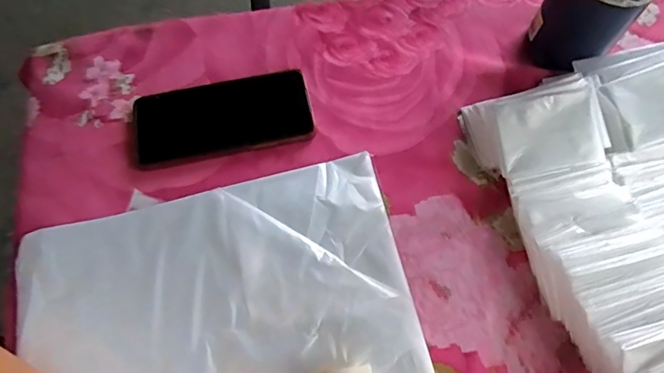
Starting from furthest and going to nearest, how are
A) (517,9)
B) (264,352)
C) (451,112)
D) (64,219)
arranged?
(517,9) → (451,112) → (64,219) → (264,352)

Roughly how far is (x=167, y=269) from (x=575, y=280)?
1.018 ft

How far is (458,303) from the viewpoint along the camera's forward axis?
391 millimetres

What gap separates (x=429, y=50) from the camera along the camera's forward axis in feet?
1.59

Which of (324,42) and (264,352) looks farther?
(324,42)

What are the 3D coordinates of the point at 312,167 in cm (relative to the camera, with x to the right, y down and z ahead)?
(-1.7, -1.6, 42.4)

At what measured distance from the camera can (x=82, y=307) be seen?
378 millimetres

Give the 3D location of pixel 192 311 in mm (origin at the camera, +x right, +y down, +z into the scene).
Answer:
(-107, 96, 372)

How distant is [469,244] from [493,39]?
0.22 metres

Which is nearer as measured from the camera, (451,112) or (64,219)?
(64,219)

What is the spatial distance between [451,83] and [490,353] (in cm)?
24.6

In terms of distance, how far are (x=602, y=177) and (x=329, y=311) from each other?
0.830 feet

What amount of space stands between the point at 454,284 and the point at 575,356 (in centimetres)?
10.5

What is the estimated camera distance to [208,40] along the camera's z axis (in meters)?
0.47

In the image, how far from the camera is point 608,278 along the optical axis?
14.00 inches

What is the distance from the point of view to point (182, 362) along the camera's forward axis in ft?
1.18

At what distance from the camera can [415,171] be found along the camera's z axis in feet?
1.43

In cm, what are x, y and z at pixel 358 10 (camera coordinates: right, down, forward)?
(2.7, -18.4, 50.5)

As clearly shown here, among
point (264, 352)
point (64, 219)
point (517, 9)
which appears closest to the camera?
point (264, 352)

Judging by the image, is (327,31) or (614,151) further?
(327,31)

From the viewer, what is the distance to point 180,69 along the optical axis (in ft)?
1.52

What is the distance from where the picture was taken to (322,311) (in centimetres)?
37.8

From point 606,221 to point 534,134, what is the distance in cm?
8.8
